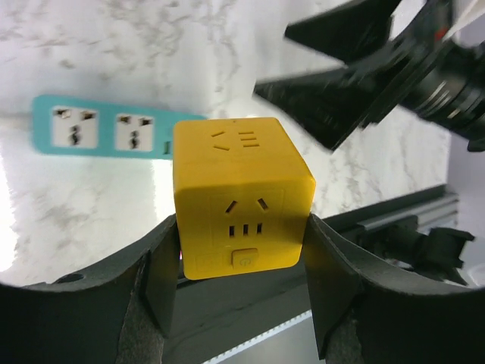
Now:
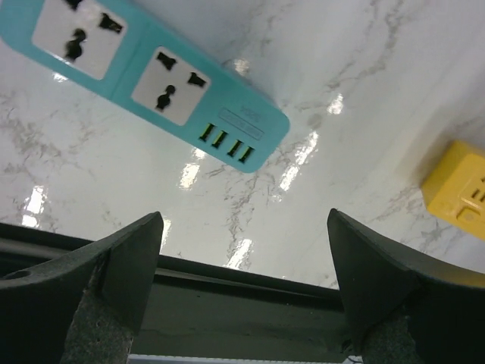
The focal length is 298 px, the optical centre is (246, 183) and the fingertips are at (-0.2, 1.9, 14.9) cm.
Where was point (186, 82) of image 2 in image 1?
[140, 125]
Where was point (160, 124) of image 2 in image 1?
[138, 156]
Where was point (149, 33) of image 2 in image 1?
[109, 110]
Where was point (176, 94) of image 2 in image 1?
[138, 134]
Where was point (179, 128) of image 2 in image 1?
[150, 153]
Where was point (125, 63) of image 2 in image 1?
[104, 131]
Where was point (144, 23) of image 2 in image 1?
[104, 106]
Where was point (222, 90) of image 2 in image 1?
[162, 119]
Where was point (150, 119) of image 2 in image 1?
[132, 156]
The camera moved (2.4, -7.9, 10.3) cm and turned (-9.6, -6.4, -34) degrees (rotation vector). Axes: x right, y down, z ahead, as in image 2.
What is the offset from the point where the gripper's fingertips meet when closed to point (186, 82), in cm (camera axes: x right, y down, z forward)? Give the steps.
In image 1: (140, 125)
Lens distortion: small
Corrected for the turn = (140, 125) rotated by (9.6, 6.4, 34) degrees = (235, 33)
Disparity in x = 235 − 186 = 49 px
Pixels from centre = 235 − 246 = -11 px
Depth = (focal length × move right − pixels from centre × move ahead) ÷ disparity = (298 × 2.4 − (-11) × 10.3) ÷ 49 = (715.2 − (-113.3)) ÷ 49 = 828.5 ÷ 49 = 16.9 cm
Right of the camera = (x − centre x) × depth ÷ focal length = (186 − 246) × 16.9 ÷ 298 = -3.4 cm
Down from the camera = (y − centre y) × depth ÷ focal length = (82 − 183) × 16.9 ÷ 298 = -5.7 cm
Offset = (right, down, depth) − fingertips = (-3.4, -5.7, 16.9) − (-0.2, 1.9, 14.9) = (-3.2, -7.6, 2.0) cm
Is that point where the fingertips would close? no
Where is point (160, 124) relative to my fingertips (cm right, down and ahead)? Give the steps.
In image 1: (138, 156)
Lens distortion: small
Corrected for the turn = (138, 156) rotated by (9.6, 6.4, 34) degrees = (217, 61)
Disparity in y = 61 − 124 = -63 px
Pixels from centre = 61 − 183 = -122 px
Depth = (focal length × move down − pixels from centre × move ahead) ÷ disparity = (298 × (-7.9) − (-122) × 10.3) ÷ (-63) = (-2354.2 − (-1256.6)) ÷ (-63) = -1097.6 ÷ (-63) = 17.4 cm
Right of the camera = (x − centre x) × depth ÷ focal length = (160 − 246) × 17.4 ÷ 298 = -5.0 cm
Down from the camera = (y − centre y) × depth ÷ focal length = (124 − 183) × 17.4 ÷ 298 = -3.4 cm
Offset = (right, down, depth) − fingertips = (-5.0, -3.4, 17.4) − (-0.2, 1.9, 14.9) = (-4.8, -5.3, 2.5) cm
Is that point where the fingertips would close? no
